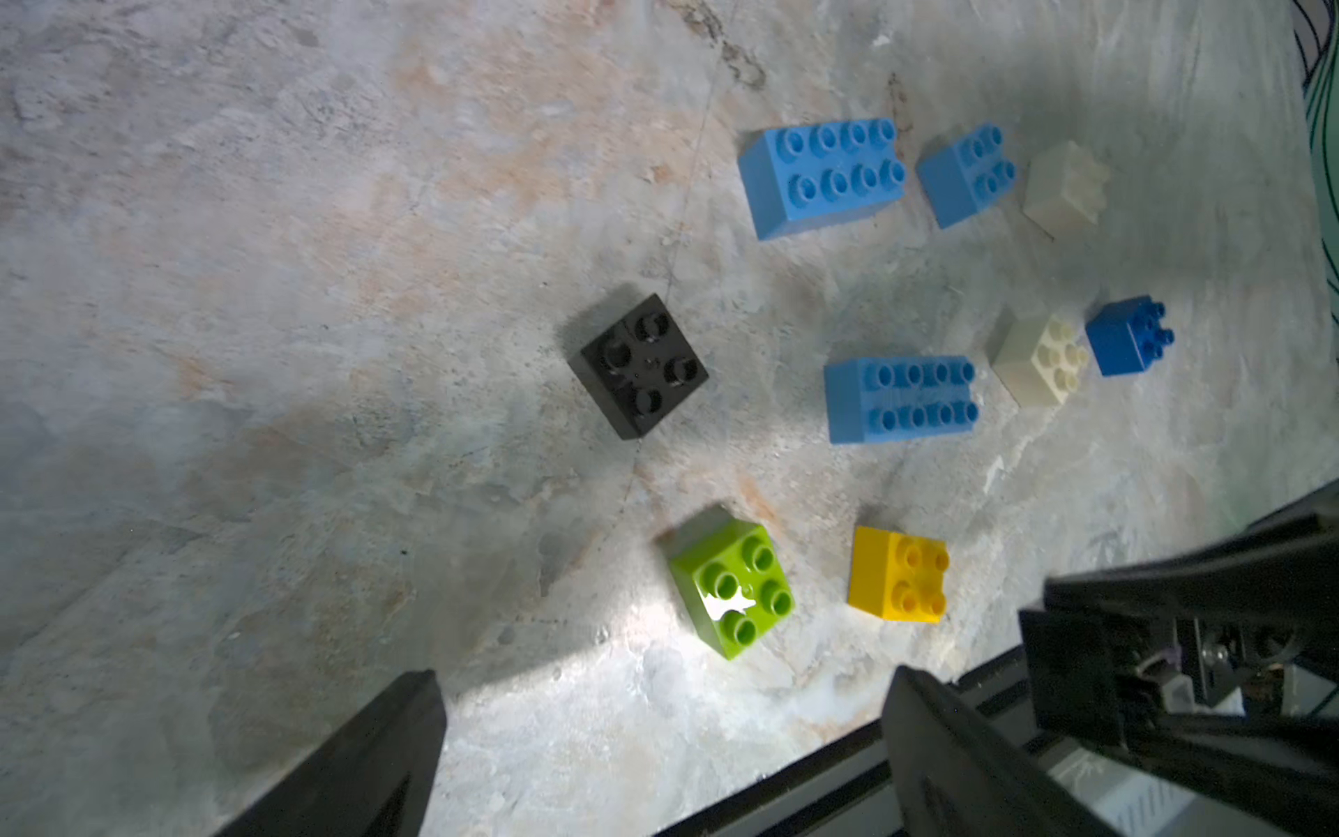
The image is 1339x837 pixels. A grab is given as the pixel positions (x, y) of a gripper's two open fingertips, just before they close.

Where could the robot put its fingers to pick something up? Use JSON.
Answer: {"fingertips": [[932, 129], [978, 232]]}

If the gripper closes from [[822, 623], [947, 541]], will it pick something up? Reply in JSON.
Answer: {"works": true}

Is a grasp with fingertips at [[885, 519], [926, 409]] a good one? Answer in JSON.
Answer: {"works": false, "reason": "finger_hits_object"}

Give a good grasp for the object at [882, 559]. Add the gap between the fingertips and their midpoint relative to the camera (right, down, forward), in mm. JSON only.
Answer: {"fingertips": [[866, 670], [914, 481]], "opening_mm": 78, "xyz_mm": [99, 59, 202]}

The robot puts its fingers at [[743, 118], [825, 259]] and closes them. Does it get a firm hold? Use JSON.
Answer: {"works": true}

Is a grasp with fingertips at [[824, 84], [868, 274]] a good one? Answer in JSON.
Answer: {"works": true}

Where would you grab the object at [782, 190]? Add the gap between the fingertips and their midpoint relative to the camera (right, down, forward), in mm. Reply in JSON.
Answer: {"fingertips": [[796, 116], [833, 253]], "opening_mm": 55, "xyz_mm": [64, -94, 195]}

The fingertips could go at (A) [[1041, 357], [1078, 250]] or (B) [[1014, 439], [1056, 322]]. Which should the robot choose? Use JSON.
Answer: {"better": "B", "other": "finger_hits_object"}

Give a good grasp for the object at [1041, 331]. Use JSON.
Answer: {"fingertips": [[1011, 291], [1039, 439]]}

